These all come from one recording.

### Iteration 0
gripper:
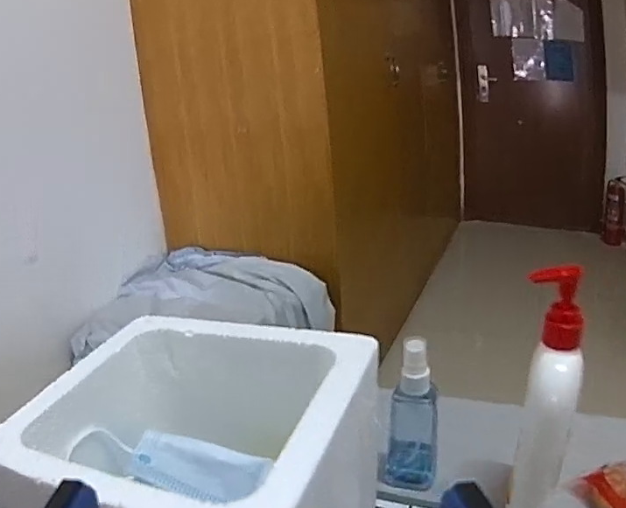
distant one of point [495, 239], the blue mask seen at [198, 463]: Point [495, 239].
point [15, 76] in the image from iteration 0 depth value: 112 cm.
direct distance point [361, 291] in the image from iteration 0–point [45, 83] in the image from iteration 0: 113 cm.

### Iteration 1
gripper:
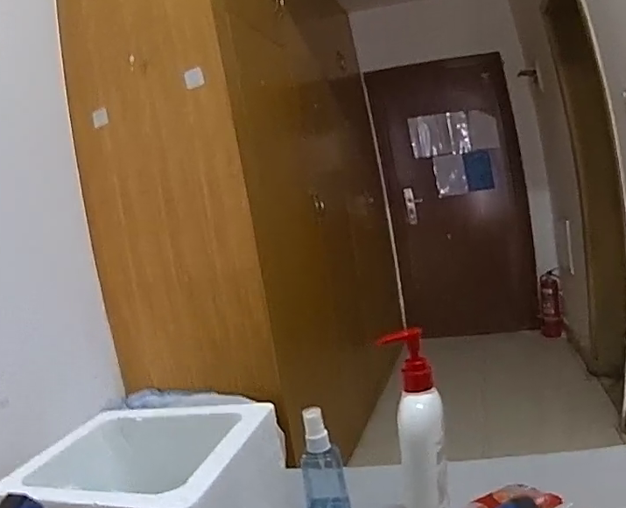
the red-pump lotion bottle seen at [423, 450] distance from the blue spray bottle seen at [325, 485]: 12 cm.
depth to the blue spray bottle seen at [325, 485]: 49 cm.
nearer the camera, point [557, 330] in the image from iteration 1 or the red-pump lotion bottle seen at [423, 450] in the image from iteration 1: The red-pump lotion bottle seen at [423, 450] in the image from iteration 1.
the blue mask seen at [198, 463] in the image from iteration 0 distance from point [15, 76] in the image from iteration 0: 117 cm.
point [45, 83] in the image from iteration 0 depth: 121 cm.
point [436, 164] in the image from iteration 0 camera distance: 286 cm.
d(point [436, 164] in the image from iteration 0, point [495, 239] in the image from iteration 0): 84 cm.
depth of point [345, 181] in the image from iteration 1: 284 cm.
